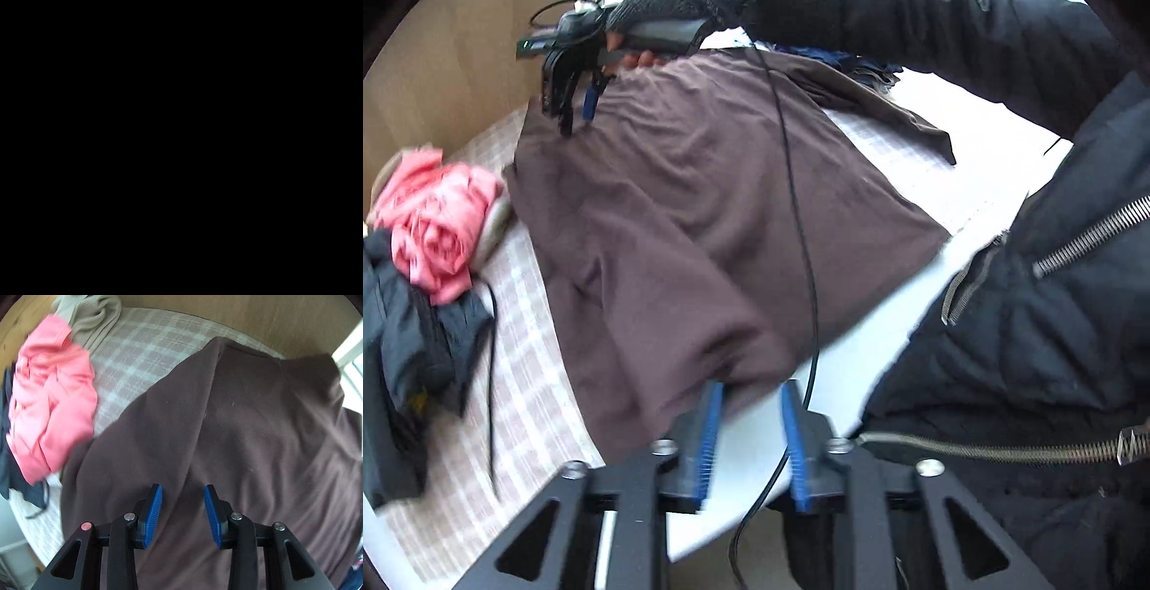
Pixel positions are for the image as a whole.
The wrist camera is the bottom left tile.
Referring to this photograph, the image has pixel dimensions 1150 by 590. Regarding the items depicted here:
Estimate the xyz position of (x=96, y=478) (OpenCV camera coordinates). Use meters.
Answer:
(-0.082, 0.034, 0.123)

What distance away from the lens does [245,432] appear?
0.397 feet

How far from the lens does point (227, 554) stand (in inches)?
4.29

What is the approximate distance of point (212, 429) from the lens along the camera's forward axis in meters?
0.129

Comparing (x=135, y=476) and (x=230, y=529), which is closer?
(x=230, y=529)

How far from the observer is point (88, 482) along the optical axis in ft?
0.403

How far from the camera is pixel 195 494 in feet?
0.403

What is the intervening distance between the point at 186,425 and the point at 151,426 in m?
0.031

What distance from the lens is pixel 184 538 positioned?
115mm

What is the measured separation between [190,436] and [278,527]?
9.3 centimetres

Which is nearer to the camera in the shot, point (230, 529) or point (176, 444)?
point (230, 529)

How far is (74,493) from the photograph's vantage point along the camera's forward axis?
0.421ft

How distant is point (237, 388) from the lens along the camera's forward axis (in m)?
0.131

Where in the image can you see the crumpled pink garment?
(53, 404)

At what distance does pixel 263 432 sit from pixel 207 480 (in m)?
0.067

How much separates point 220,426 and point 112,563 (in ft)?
0.403

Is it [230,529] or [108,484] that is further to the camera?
[108,484]

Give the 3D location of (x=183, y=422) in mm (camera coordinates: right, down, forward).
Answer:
(1, -16, 124)
